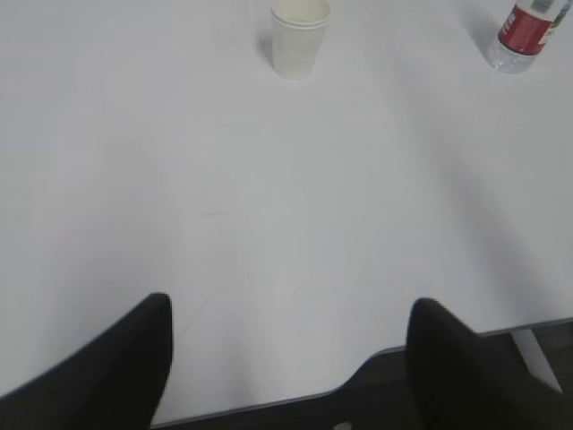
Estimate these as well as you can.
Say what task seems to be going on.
Unclear, perhaps reaching for tabletop items

Compared with the surface at (x=545, y=65), is the surface at (x=230, y=338) closer to the camera? True or false?
true

distance from the surface at (x=345, y=141) to the surface at (x=333, y=114)? A rough figure will do. Don't use digits.
four centimetres

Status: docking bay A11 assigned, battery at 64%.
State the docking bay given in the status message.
The assigned docking bay is A11.

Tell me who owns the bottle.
Can't tell from a photo

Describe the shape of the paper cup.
It is a round cup that tapers towards its base.

How far does the camera sit from the cup near (x=301, y=38)? A rough figure will do. Don't use digits.
forty-seven centimetres

Now find how far the surface at (x=545, y=65) is from the cup near (x=301, y=38). A rough figure will do. Don't use digits.
thirty-three centimetres

